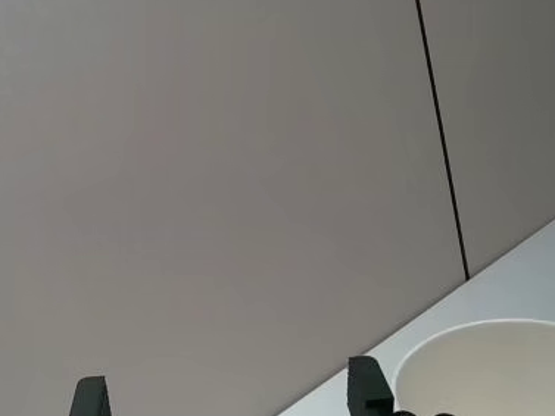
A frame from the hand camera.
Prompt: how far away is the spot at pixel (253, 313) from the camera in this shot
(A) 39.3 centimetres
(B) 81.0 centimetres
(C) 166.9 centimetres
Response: (A) 39.3 centimetres

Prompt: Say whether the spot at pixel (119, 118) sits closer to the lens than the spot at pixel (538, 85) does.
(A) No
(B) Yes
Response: (B) Yes

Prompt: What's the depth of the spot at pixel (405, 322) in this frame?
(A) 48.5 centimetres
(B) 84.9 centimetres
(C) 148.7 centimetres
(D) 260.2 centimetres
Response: (A) 48.5 centimetres

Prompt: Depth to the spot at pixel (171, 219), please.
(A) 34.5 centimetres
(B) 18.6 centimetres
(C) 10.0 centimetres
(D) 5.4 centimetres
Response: (A) 34.5 centimetres

